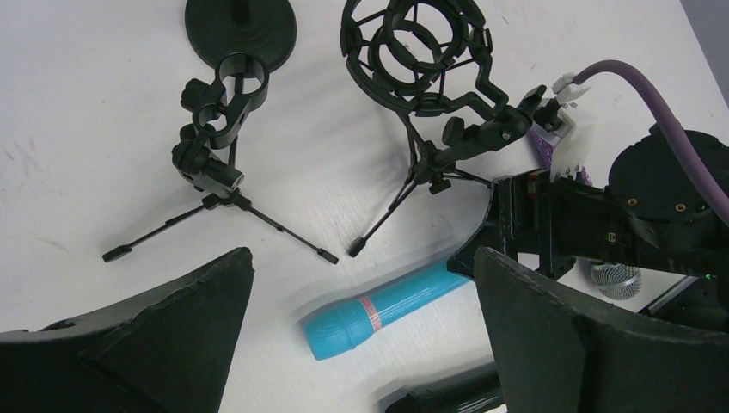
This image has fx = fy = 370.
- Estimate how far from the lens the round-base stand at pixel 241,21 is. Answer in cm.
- The camera is 37.0 centimeters from the round-base stand at pixel 241,21.
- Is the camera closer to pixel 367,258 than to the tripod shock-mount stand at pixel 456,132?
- No
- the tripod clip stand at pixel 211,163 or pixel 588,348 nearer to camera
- Pixel 588,348, I think.
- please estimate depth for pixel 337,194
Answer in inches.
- Pixel 337,194 sits about 15.8 inches away.
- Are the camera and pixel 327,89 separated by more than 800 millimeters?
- No
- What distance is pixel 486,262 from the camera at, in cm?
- 13.6 centimeters from the camera.
